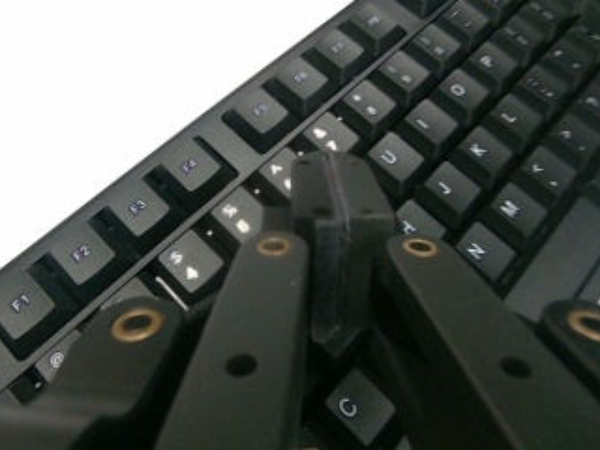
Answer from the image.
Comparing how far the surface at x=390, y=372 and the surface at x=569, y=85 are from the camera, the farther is the surface at x=569, y=85.
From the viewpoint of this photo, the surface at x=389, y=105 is thirteen centimetres away.
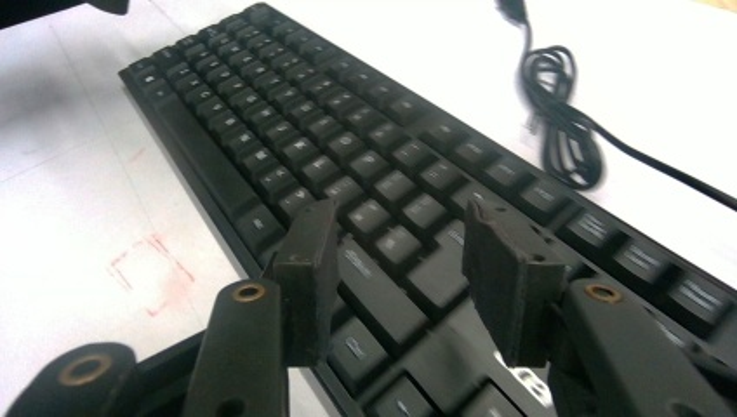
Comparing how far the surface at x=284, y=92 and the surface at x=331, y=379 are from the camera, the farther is the surface at x=284, y=92.
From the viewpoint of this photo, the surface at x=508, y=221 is nine centimetres away.
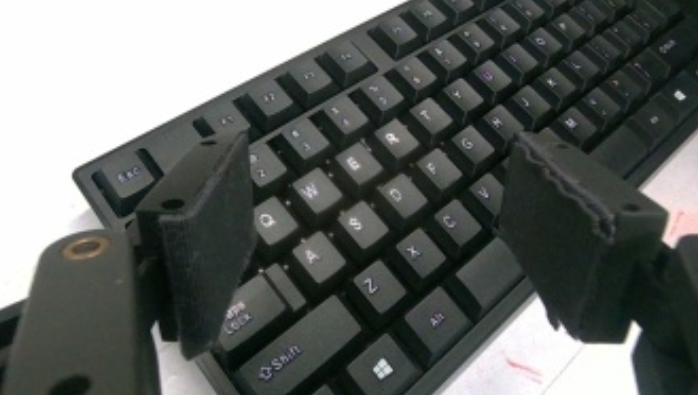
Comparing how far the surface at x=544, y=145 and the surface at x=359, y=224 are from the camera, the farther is the surface at x=359, y=224.
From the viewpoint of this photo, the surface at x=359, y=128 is seventeen centimetres away.
